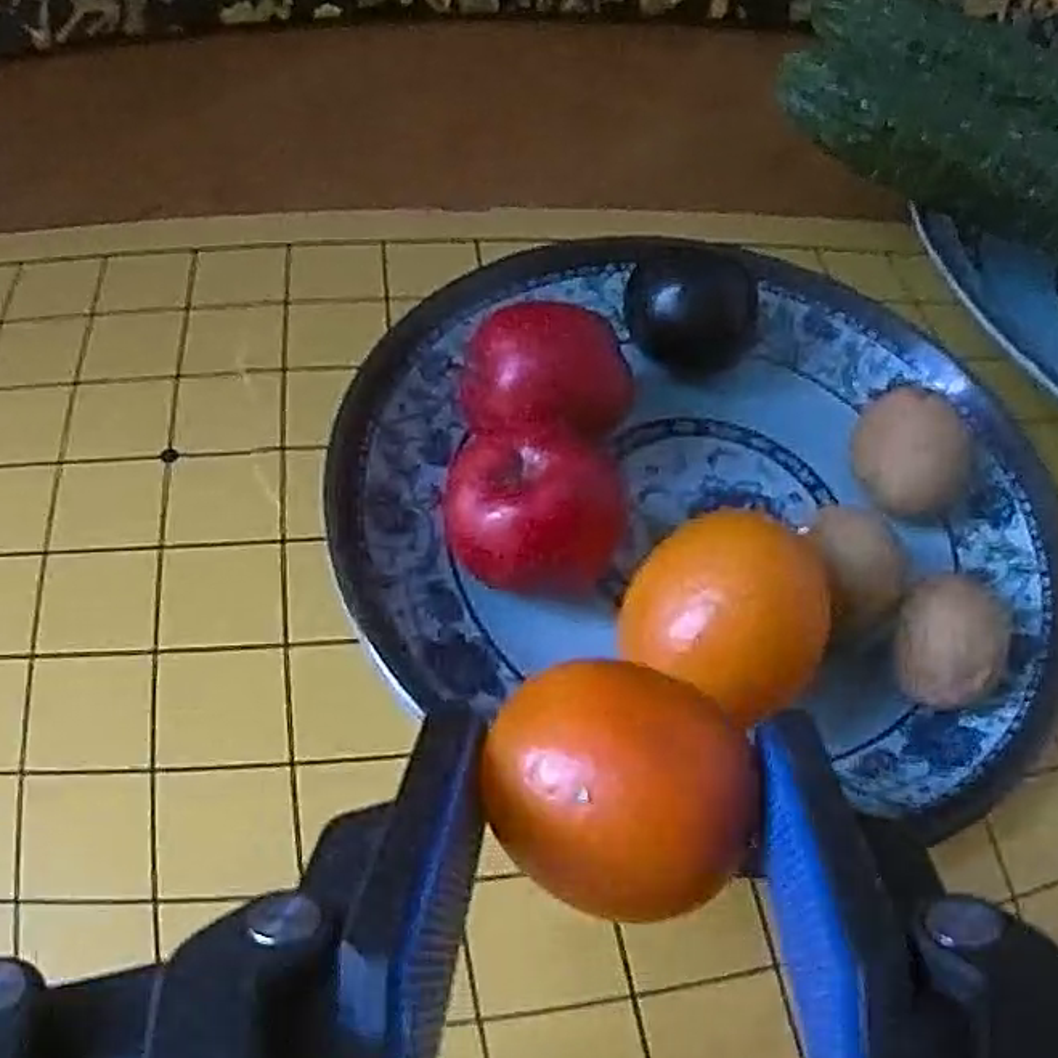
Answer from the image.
Operator: Which image half, left or right, should the arm drop a lid in so it shares a side with the part of the yellow grid board located at (58, 699)?
Robot: Left
Operator: Say someone nudges the blue patterned fruit plate located at (753, 437) straight toward the middle of the picture. Would it slide right or left?
Robot: Left
